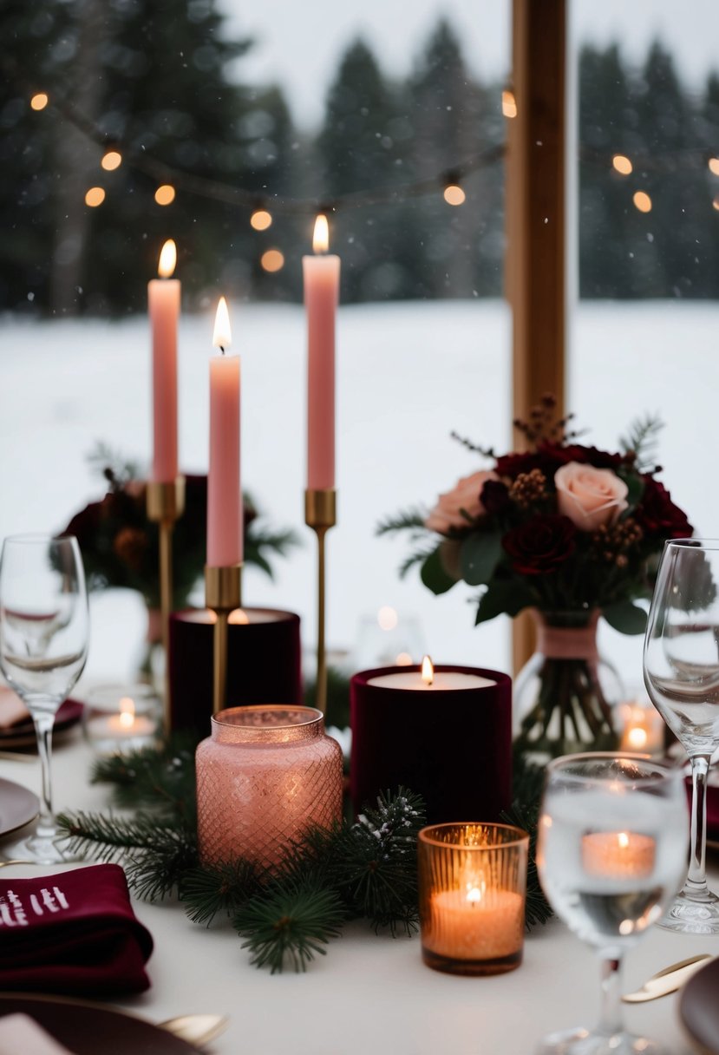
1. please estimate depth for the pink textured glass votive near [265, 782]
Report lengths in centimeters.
112.0 cm
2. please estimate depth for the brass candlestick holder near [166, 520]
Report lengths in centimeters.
144.5 cm
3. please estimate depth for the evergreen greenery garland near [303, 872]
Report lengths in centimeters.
111.1 cm
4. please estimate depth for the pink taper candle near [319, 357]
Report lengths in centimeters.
130.9 cm
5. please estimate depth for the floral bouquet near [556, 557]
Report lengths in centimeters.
130.1 cm
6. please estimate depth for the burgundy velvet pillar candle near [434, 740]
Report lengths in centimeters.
114.1 cm
